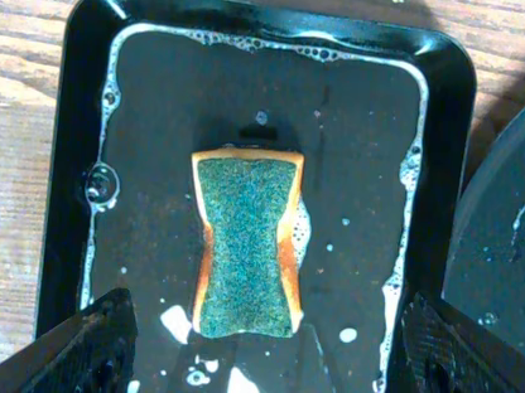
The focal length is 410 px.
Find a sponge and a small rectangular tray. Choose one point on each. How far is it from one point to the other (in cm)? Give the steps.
Sponge: pixel (247, 242), depth ~ 19.2 cm
Small rectangular tray: pixel (81, 129), depth ~ 19.6 cm
Difference in the image plane ~ 9.7 cm
Depth difference = 19.6 - 19.2 = 0.4 cm
Total distance = sqrt(difference in the image plane**2 + depth difference**2) = sqrt(9.7**2 + 0.4**2) = 9.7 cm
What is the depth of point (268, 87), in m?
0.22
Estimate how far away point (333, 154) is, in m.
0.22
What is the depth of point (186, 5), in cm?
18.8
